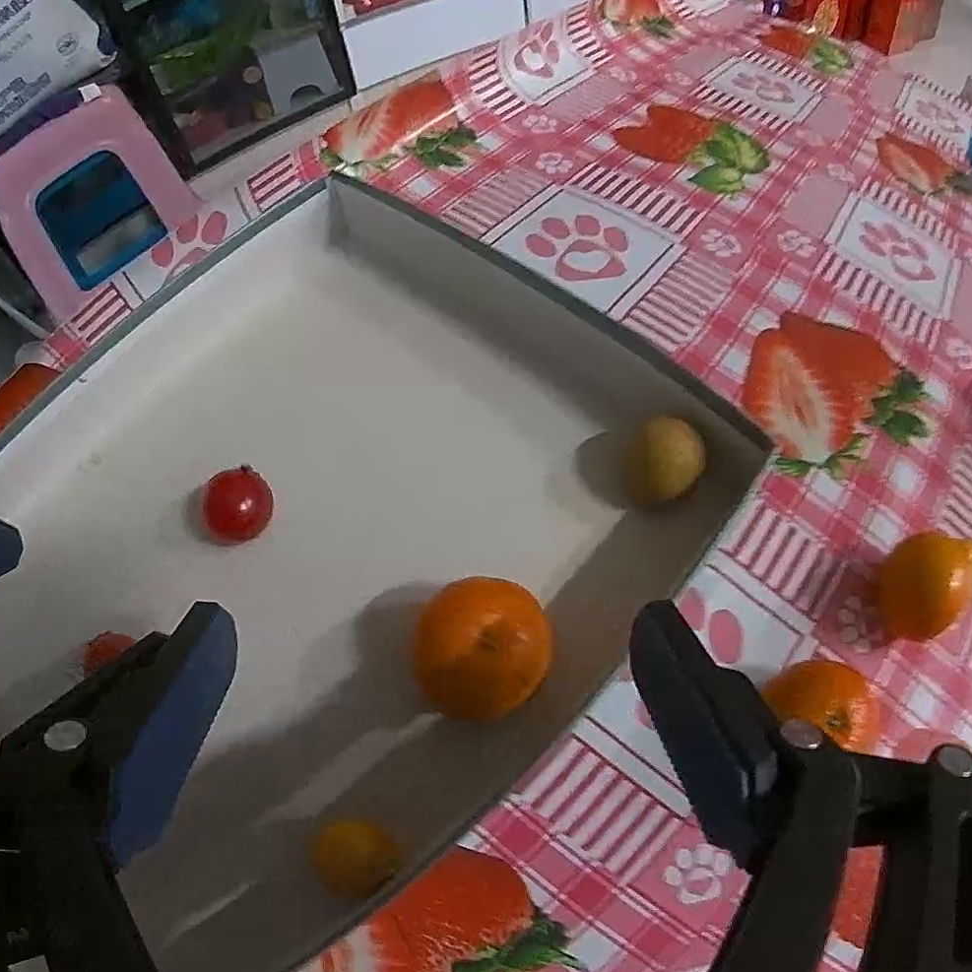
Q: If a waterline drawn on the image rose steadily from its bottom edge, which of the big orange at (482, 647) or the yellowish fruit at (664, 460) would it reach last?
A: The yellowish fruit
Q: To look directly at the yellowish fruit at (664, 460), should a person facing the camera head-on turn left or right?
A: Left
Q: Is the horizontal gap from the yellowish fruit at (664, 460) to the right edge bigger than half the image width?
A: No
